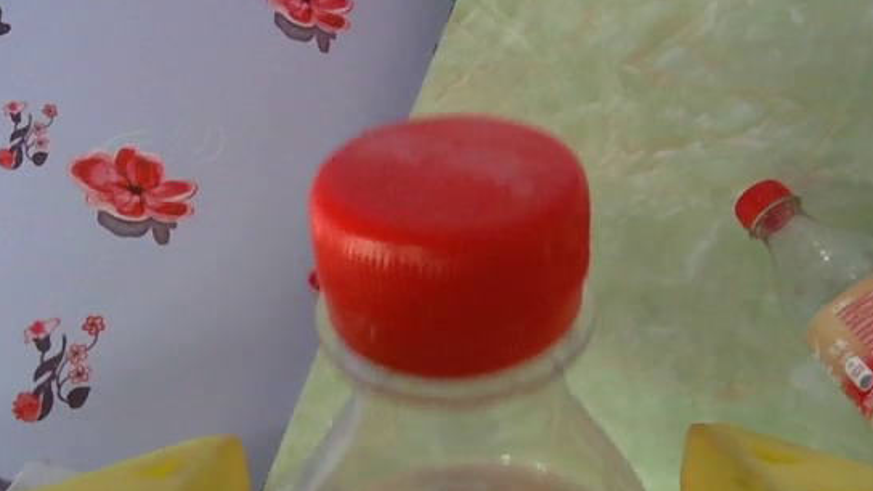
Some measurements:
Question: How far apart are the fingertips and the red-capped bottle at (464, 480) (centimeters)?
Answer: 0.3 cm.

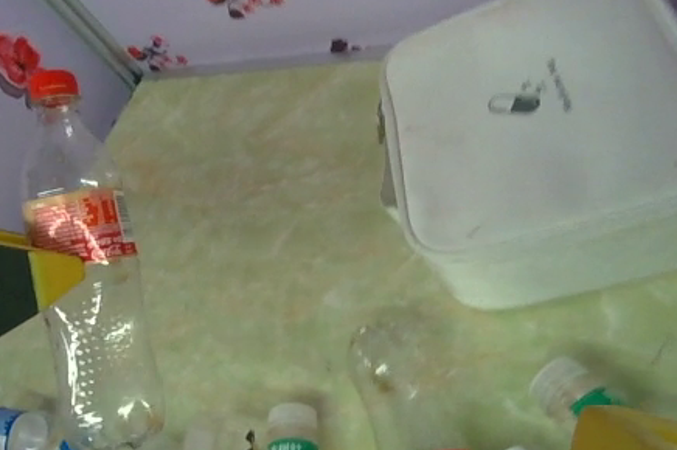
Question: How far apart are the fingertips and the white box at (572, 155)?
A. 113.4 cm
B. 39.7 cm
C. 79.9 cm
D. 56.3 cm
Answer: B

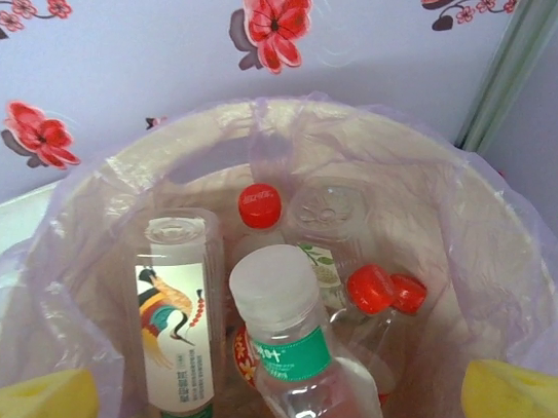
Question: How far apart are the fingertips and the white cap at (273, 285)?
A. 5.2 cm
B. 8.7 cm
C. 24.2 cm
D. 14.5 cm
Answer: B

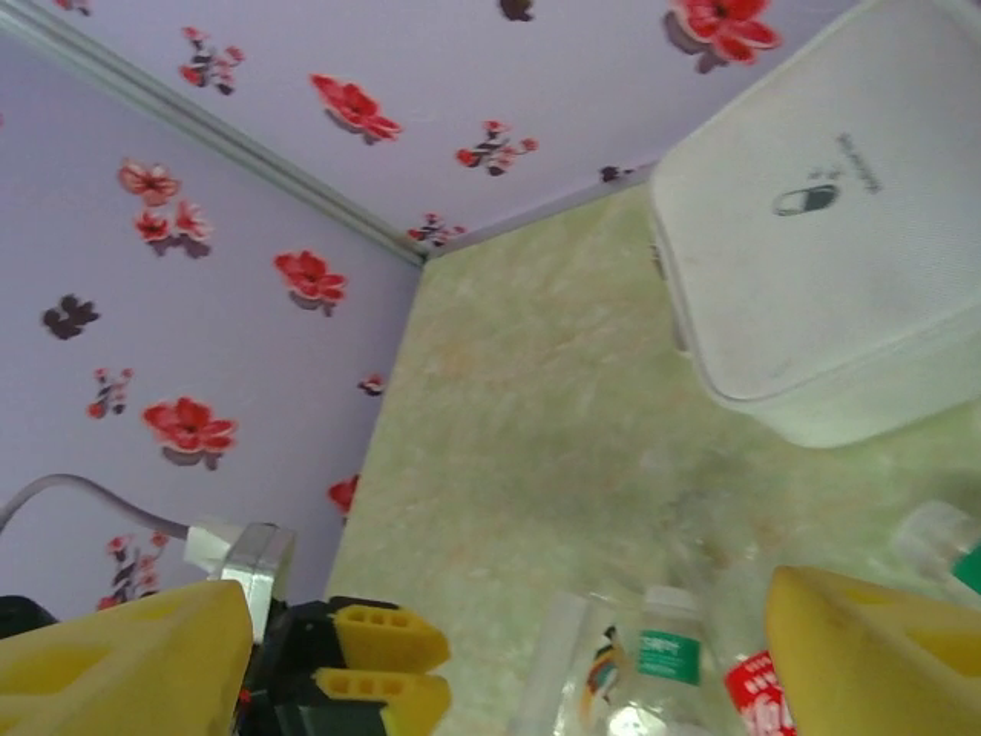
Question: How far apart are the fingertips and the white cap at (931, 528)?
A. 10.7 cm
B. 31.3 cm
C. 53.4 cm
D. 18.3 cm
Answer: B

